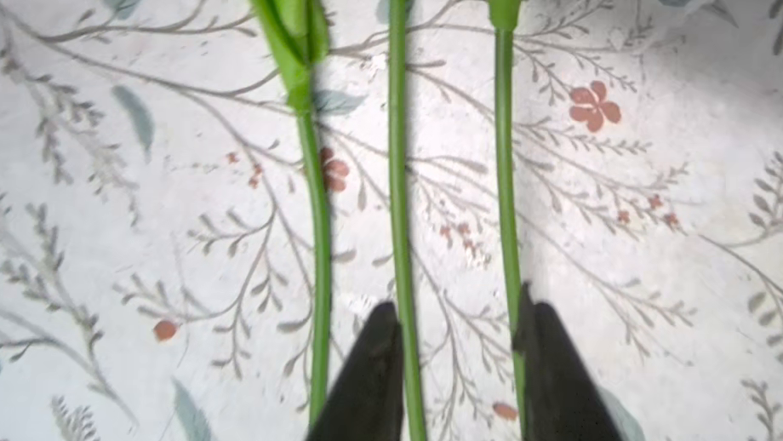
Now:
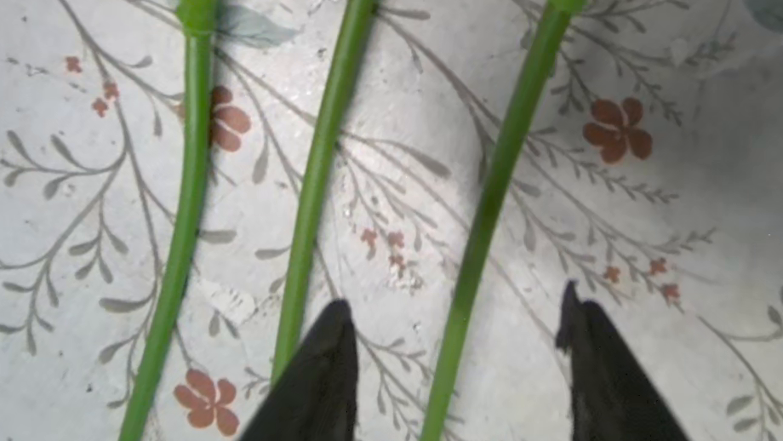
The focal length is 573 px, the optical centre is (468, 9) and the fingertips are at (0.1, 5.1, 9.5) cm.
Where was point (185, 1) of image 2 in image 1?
[291, 93]
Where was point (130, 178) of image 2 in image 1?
[280, 228]
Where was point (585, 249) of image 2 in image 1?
[598, 201]
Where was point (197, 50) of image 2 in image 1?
[304, 125]
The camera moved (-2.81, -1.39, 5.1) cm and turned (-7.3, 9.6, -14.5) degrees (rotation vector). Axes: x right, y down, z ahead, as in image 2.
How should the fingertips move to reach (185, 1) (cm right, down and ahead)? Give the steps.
In image 1: (291, 93)
Lens distortion: small, but non-square pixels can throw off triangulation
Estimated depth ~ 11.1 cm
Right of the camera = (x - centre x) * depth / focal length = (185 - 468) * 11.1 / 573 = -5.5 cm
Down from the camera = (y - centre y) * depth / focal length = (1 - 9) * 11.1 / 573 = -0.2 cm
From the fingertips = (right, down, depth) - fingertips = (-5.5, -0.2, 11.1) - (0.1, 5.1, 9.5) = (-5.6, -5.3, 1.6) cm
Between the fingers? no
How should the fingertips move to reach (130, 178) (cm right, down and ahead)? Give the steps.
In image 1: (280, 228)
Lens distortion: small, but non-square pixels can throw off triangulation
Estimated depth ~ 13.3 cm
Right of the camera ~ -7.8 cm
Down from the camera ~ 3.7 cm
From the fingertips = (right, down, depth) - fingertips = (-7.8, 3.7, 13.3) - (0.1, 5.1, 9.5) = (-7.9, -1.4, 3.8) cm
Between the fingers? no
